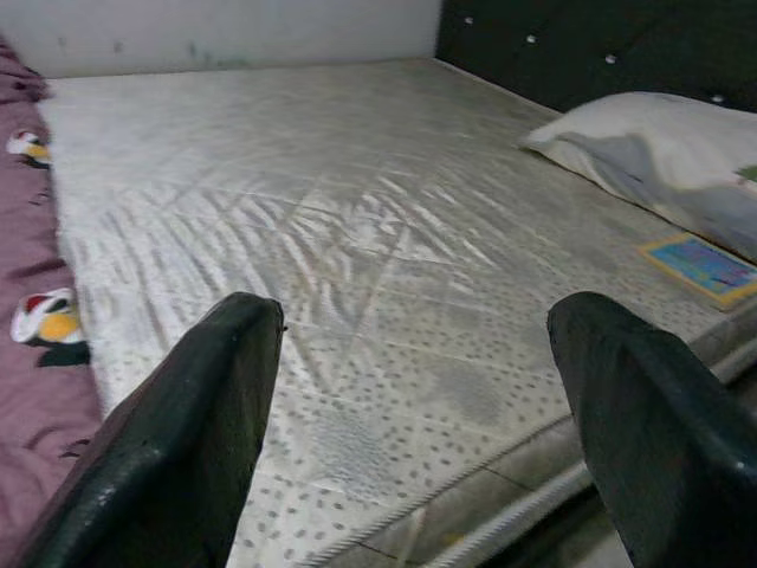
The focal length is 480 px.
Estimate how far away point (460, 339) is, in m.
0.62
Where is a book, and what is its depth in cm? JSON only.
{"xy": [711, 271], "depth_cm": 80.9}
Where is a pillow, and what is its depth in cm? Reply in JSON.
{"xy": [677, 156], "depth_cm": 90.5}
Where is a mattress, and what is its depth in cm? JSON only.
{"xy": [369, 195], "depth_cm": 88.7}
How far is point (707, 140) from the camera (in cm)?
89.6
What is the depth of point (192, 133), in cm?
102.5
